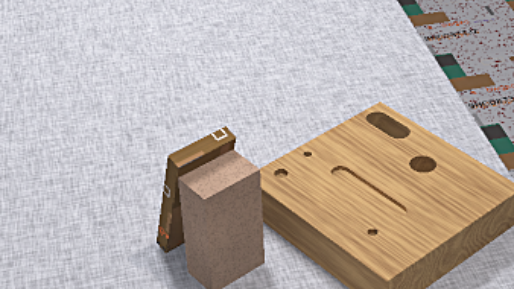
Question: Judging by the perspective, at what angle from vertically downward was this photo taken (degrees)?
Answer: 52°

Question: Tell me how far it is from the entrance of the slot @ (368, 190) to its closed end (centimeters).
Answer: 0.5 cm

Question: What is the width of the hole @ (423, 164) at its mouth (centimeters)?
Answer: 2.8 cm

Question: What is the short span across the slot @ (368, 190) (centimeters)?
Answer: 1.9 cm

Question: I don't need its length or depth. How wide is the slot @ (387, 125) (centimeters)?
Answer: 2.4 cm

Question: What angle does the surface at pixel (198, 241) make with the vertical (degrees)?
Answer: 0°

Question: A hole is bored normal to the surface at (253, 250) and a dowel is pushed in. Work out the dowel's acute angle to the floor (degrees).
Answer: 0°

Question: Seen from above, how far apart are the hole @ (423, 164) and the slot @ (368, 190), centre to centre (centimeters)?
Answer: 7.0 cm

